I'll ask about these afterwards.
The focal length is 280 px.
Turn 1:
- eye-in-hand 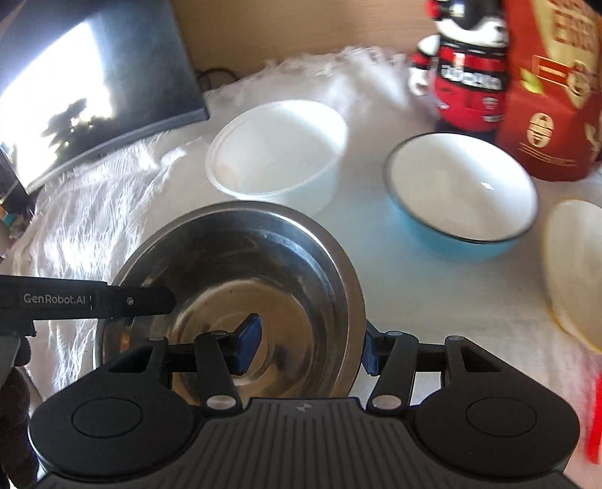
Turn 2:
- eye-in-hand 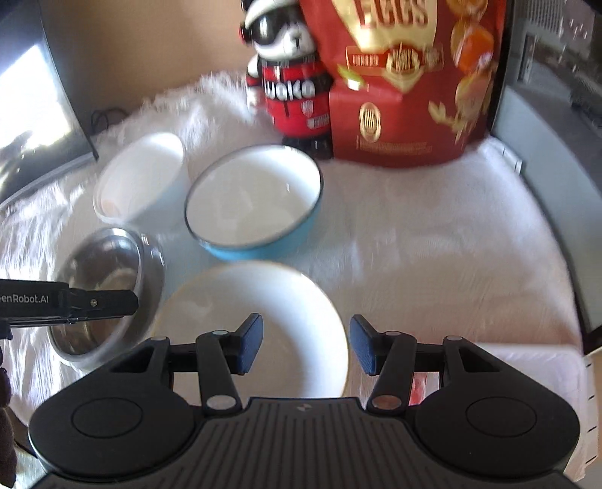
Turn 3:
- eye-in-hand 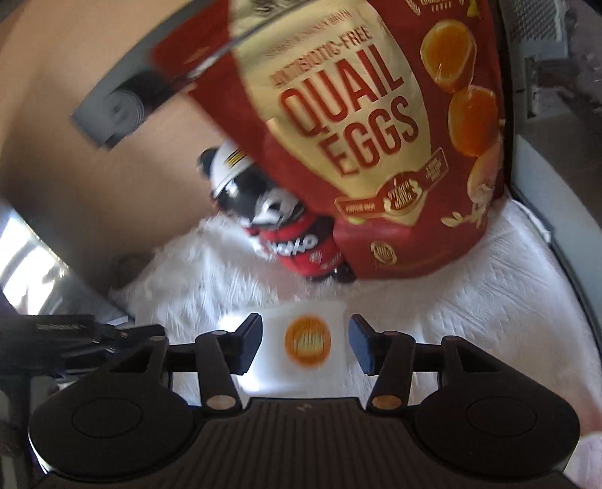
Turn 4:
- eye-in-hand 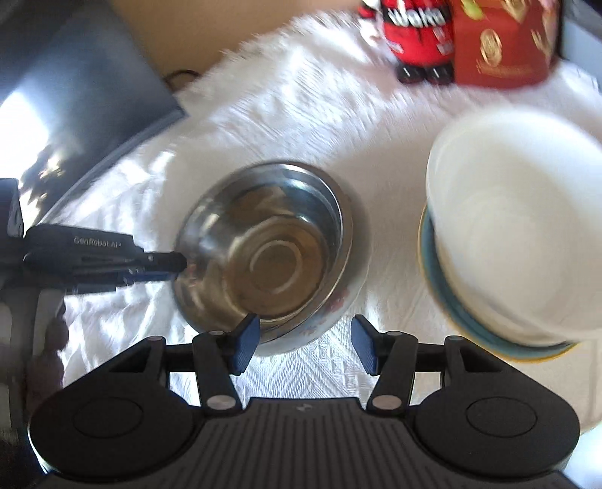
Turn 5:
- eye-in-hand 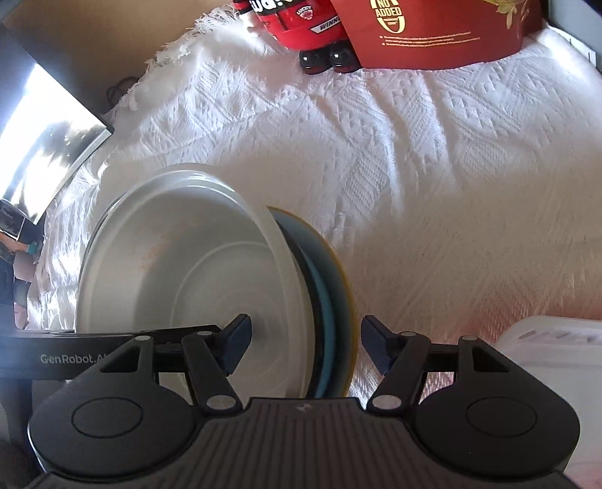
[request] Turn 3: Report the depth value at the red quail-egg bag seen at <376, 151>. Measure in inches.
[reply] 8 in
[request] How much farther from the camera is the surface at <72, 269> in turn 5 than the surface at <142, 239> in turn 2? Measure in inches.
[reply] 5 in
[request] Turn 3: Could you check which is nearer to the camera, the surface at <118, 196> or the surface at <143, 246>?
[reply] The surface at <118, 196>
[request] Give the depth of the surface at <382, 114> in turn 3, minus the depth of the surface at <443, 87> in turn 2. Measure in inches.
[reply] -3 in
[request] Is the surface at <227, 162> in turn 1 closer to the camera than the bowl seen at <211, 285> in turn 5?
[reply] No
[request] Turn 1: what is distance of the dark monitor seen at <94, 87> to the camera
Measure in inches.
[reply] 12 in
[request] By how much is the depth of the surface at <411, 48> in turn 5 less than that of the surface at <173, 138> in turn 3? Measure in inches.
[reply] 5 in
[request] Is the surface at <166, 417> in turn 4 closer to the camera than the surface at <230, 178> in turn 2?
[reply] Yes
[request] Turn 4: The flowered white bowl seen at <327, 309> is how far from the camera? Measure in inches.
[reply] 7 in
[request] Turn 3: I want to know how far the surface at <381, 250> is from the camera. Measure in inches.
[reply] 12 in
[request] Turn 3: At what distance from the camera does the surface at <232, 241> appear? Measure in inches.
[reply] 17 in
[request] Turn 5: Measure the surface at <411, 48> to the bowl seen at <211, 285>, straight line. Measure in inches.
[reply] 11 in
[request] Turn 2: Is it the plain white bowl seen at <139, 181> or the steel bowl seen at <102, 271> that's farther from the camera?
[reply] The plain white bowl
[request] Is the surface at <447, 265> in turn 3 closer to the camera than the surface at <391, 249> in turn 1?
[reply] No
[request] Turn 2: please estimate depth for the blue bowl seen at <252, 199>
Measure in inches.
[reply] 13 in
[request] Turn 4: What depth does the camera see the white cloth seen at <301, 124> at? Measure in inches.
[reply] 14 in
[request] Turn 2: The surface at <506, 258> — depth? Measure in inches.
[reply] 10 in
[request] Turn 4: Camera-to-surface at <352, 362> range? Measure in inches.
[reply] 8 in
